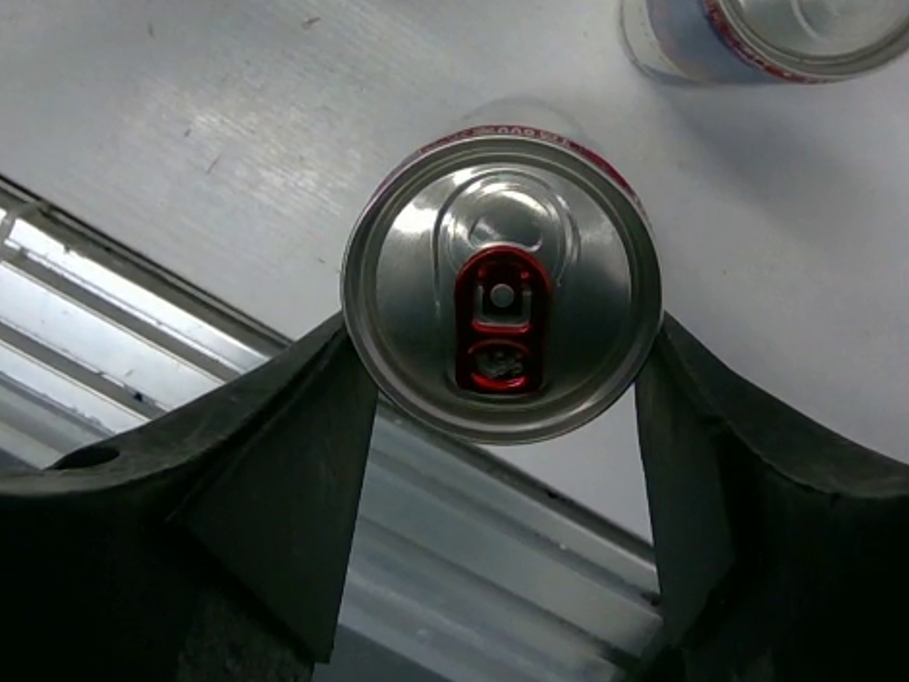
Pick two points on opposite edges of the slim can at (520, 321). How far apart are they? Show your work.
Physical size ≈ 5.3 cm
Edge pixels: (432, 143), (574, 428)
Size in the image = sqrt((574 - 432)^2 + (428 - 143)^2) = 318 px
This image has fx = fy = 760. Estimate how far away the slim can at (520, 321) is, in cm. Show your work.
Depth = focal length * physical size / size in the image = 760 * 5.3 / 318 = 12.7 cm
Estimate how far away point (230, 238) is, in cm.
28.8
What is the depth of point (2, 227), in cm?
28.5
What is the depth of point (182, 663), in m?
0.073
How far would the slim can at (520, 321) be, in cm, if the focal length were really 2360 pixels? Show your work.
Depth = focal length * physical size / size in the image = 2360 * 5.3 / 318 = 39.3 cm
